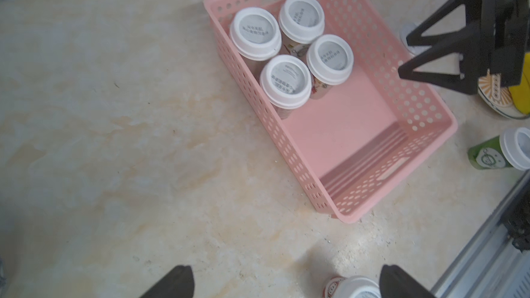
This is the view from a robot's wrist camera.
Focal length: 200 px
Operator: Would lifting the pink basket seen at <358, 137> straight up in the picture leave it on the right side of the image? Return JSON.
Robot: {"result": "yes"}
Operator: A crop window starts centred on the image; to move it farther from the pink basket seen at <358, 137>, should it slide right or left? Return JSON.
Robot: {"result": "left"}
